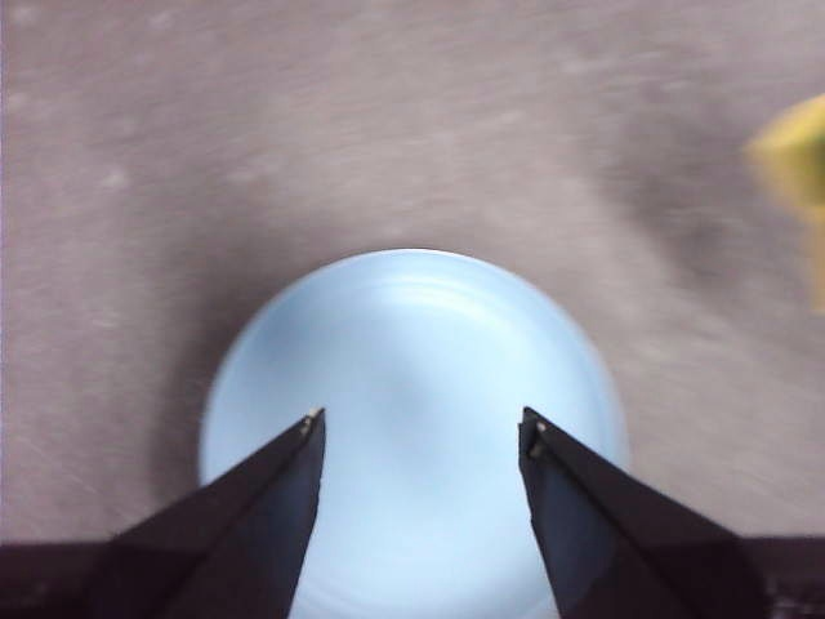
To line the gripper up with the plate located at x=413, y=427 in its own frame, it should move 5 millimeters left and 88 millimeters down.
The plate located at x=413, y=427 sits 168 millimeters from the gripper's fingertips.
